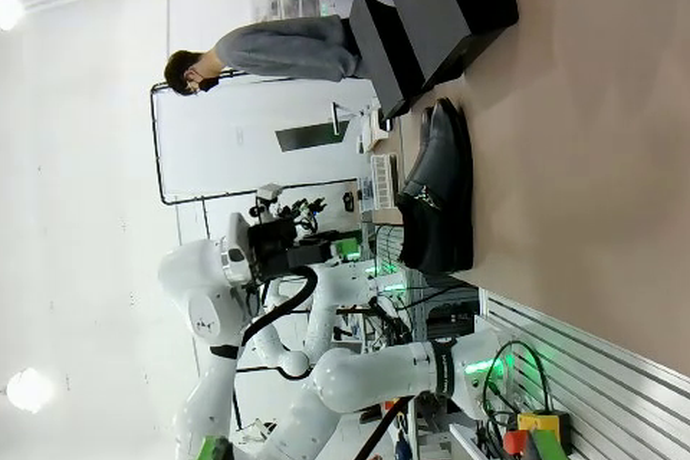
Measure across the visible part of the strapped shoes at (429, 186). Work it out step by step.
True size: about 10.5 cm
Opposite edges: (404, 186), (472, 186)
Size in the image = 472 - 404 = 68 px
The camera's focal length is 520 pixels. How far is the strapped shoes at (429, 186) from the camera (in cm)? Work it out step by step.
Distance = focal length * true size / size in the image = 520 * 10.5 / 68 = 80.3 cm
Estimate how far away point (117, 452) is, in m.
4.750
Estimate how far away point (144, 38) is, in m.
4.621
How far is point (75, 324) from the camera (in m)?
4.701
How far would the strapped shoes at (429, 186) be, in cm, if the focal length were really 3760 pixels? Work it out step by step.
Distance = focal length * true size / size in the image = 3760 * 10.5 / 68 = 580.6 cm
